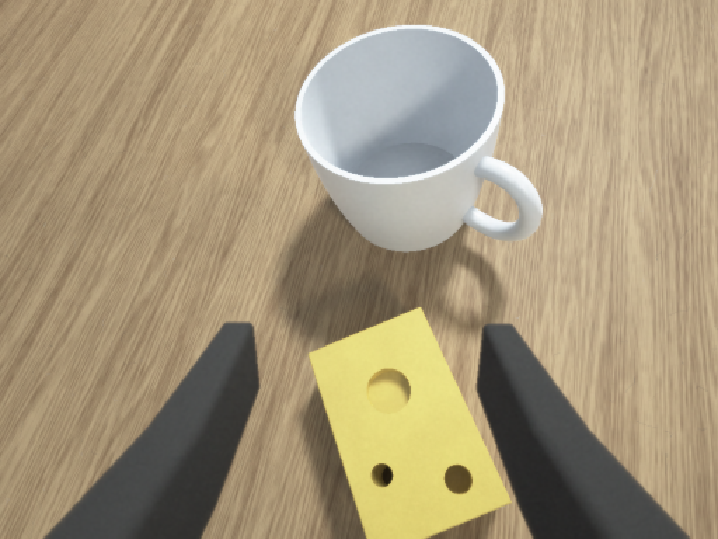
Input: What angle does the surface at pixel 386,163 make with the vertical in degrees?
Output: approx. 90°
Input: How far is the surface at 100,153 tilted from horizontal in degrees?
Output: approx. 0°
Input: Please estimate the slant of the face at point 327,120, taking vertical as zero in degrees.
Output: approx. 5°
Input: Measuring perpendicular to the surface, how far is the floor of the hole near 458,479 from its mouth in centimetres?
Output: approx. 1.5 cm
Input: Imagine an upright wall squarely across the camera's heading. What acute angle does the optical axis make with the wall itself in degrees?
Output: approx. 27°
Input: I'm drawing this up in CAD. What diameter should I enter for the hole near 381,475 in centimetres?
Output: approx. 0.9 cm
